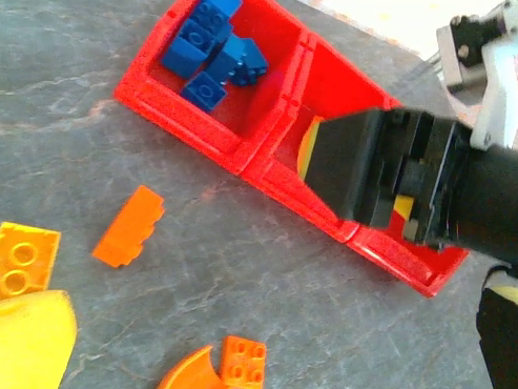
To reach the horizontal middle of the picture, the orange brick @ 129,226 must slide right.
Vertical direction in the photo, the arch to the orange brick @ 129,226: up.
